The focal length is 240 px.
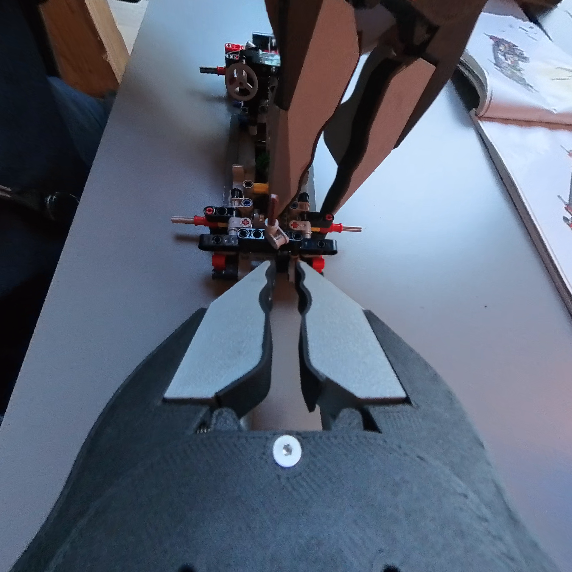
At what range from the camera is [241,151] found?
0.209 m

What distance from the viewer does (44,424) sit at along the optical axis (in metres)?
0.124

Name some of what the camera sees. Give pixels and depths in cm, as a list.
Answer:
- chassis [266, 241]: 14.5 cm
- black cross beam [318, 245]: 15.3 cm
- pale connector [274, 216]: 14.0 cm
- open instruction booklet [532, 102]: 27.3 cm

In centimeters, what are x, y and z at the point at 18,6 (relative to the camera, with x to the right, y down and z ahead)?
(-20.3, -21.3, 18.2)

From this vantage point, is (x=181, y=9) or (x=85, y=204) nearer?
(x=85, y=204)

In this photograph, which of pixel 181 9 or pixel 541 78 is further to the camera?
pixel 541 78

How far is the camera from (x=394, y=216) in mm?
211

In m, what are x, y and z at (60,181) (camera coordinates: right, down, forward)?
(-0.185, -0.086, 0.197)

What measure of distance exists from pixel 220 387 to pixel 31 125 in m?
0.258

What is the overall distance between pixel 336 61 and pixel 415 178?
0.537 ft

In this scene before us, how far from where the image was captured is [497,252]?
21.3 cm

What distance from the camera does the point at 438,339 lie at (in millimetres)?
175

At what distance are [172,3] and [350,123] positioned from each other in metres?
0.308

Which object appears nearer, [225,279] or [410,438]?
[410,438]

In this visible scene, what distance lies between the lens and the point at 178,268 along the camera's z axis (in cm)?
16.6

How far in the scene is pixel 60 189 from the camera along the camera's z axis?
19.5cm

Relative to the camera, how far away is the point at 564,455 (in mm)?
156

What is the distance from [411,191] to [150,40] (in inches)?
12.06
